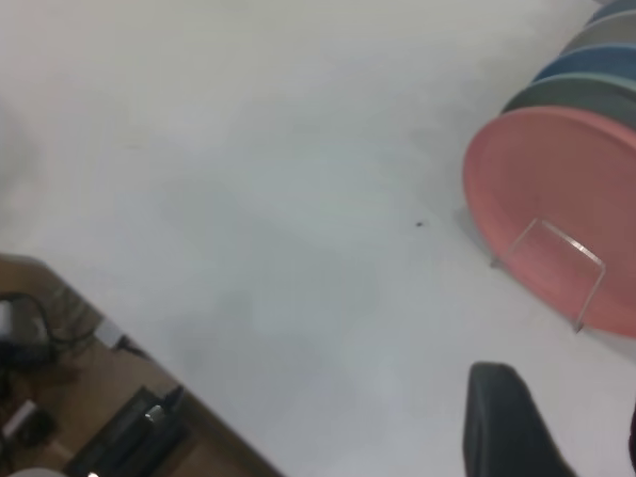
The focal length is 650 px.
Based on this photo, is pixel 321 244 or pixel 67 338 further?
pixel 67 338

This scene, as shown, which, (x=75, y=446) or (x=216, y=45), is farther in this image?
(x=75, y=446)

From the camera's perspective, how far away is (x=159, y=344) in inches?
21.64

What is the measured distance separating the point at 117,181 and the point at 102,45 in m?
0.174

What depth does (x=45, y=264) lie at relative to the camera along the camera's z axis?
1.938 ft

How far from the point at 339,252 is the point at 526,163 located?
0.181 metres

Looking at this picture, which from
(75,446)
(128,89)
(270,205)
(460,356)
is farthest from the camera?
(75,446)

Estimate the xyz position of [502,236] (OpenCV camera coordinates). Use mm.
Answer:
(152, -2, 540)

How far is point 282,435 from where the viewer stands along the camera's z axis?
0.510 metres

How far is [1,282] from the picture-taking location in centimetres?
149.1

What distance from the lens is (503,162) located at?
48.4 cm

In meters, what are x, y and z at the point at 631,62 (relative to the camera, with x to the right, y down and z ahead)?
(0.196, -0.110, 0.413)

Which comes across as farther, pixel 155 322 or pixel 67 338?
pixel 67 338

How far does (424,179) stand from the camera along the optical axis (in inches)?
23.77

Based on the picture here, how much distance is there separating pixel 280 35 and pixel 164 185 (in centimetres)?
20.7

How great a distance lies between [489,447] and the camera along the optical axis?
91mm

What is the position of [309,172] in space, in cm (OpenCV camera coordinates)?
(-0.8, -6.3, 61.5)

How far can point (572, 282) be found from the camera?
52.1 cm

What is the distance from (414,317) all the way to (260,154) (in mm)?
217

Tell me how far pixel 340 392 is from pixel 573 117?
0.885 feet

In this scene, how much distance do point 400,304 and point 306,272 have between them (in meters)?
0.086

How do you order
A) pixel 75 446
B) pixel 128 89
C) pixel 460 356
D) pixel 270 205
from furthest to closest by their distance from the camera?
pixel 75 446 → pixel 128 89 → pixel 270 205 → pixel 460 356

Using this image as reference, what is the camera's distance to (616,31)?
45.3 cm
